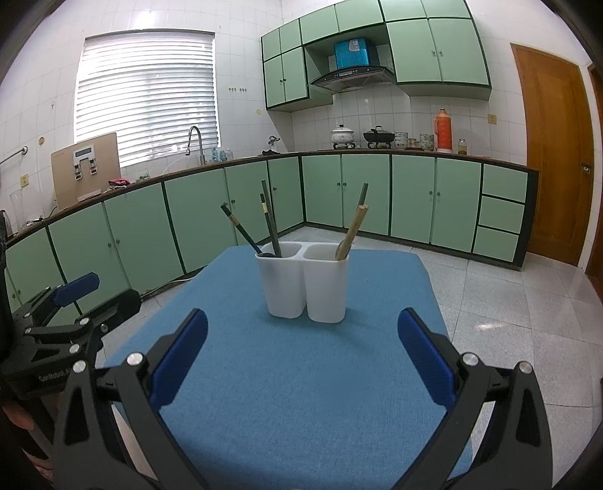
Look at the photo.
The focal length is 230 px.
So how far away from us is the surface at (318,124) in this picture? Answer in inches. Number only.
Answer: 98.7
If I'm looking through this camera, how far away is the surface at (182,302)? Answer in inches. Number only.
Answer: 18.3
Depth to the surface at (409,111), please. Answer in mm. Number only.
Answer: 1792
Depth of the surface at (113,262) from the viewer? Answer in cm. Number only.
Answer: 109.7
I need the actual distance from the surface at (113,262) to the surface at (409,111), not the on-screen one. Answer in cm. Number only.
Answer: 273.8
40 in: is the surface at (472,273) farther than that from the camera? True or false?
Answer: true
